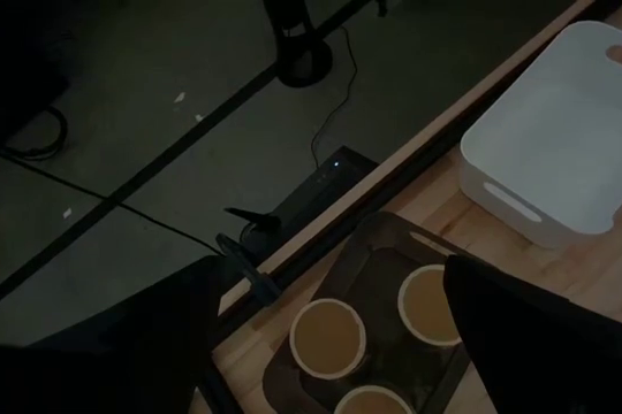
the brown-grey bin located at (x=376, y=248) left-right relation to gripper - Right.
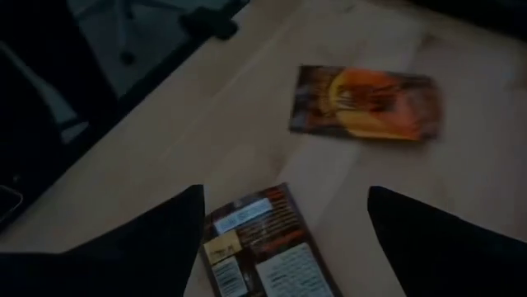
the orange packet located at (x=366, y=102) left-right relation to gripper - Right.
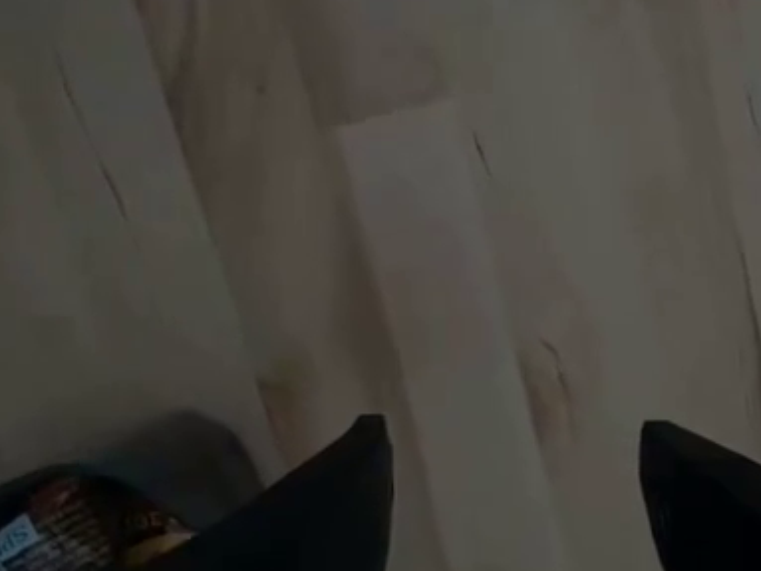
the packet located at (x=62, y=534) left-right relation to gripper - Left.
